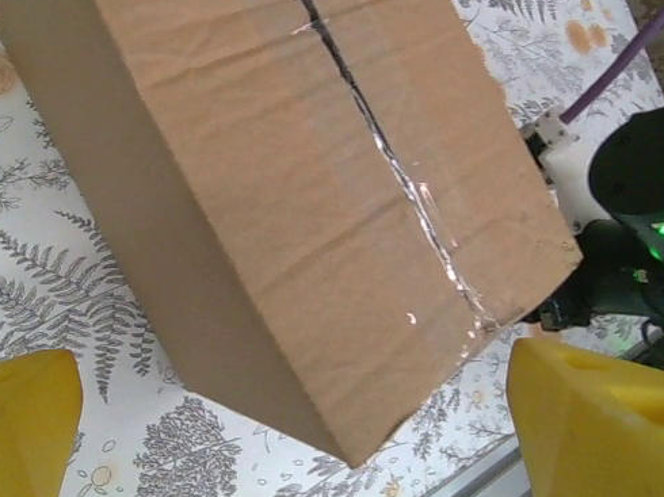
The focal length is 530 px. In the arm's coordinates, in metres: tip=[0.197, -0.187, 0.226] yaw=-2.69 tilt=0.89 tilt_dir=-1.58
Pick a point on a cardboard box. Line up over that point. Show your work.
Cardboard box: at (258, 220)
Going straight down, the gripper lands at: (89, 356)
Error right in the image ≈ 0.018 m
Error up in the image ≈ 0.040 m
Image right, in the arm's axes = (cos(yaw), sin(yaw)) = (cos(-2.69), sin(-2.69)) = (-0.900, -0.436)
Image up, in the arm's axes = (-sin(yaw), cos(yaw)) = (0.436, -0.900)
Move = error right × image right + error up × image up = 0.018 × (-0.900, -0.436) + 0.040 × (0.436, -0.900) = (0.001, -0.044) m
Target = tip + move = (0.197, -0.187) + (0.001, -0.044) = (0.198, -0.231) m
Length of the move = √(0.001² + (-0.044)²) = 0.044 m
Lined up to begin with (within 0.02 m)? 0.044 ≥ 0.02, so no
